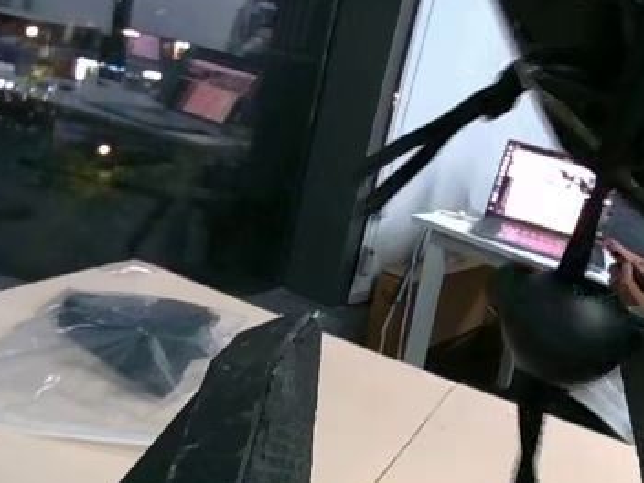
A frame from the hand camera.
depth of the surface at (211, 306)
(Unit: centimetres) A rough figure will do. 77 cm.
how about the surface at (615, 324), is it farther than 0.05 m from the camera Yes.
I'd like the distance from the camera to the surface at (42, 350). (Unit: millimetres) 608 mm.
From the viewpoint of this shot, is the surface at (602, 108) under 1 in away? No.
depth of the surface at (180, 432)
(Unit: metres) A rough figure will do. 0.07 m.
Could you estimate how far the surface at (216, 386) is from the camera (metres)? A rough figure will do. 0.08 m.
